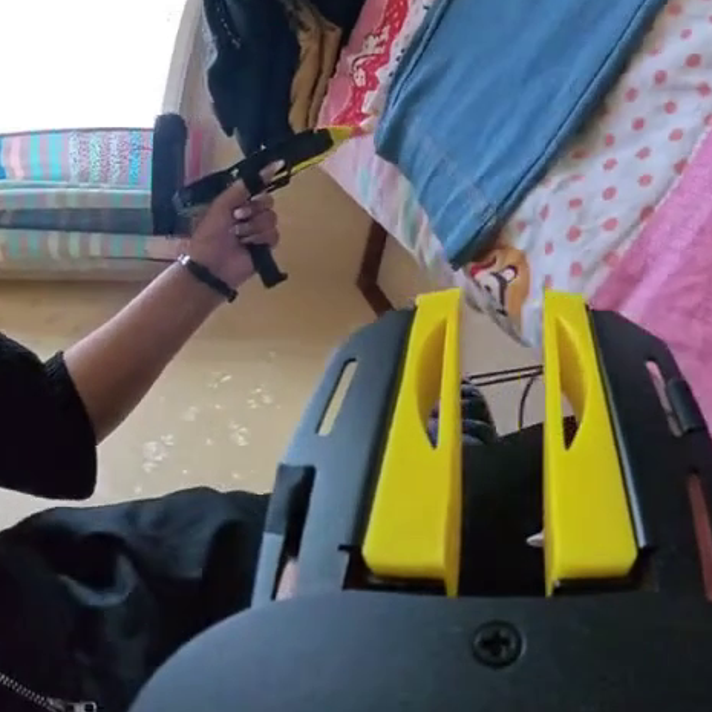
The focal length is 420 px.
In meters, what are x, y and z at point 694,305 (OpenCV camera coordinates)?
(0.140, -0.019, 0.139)

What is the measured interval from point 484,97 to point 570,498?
0.988ft

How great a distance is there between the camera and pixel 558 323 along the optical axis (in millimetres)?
95

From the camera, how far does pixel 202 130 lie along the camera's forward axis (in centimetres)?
130.4

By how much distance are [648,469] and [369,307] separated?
1741 mm

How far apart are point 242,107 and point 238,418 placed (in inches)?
28.37

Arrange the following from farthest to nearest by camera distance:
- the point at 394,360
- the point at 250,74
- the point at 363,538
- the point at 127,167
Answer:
the point at 127,167, the point at 250,74, the point at 394,360, the point at 363,538

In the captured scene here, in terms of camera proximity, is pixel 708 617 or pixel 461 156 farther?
pixel 461 156

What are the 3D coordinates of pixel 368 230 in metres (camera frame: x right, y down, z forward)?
(0.037, -0.516, 1.742)

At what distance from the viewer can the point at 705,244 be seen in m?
0.134

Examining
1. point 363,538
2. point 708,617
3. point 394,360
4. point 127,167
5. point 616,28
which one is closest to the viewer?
point 708,617

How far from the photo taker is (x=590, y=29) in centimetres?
18.0

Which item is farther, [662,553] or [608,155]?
[608,155]

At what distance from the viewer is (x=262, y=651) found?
2.03 inches

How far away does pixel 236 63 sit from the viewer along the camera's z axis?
571mm

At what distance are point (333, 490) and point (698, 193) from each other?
0.625ft

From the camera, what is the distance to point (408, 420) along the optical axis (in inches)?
3.27

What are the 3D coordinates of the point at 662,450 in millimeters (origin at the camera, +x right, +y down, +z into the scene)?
(54, 19, 62)

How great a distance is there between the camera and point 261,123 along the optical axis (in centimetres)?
66.9

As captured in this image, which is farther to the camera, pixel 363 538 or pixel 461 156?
pixel 461 156

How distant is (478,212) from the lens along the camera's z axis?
258mm

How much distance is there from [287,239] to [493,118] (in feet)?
4.927
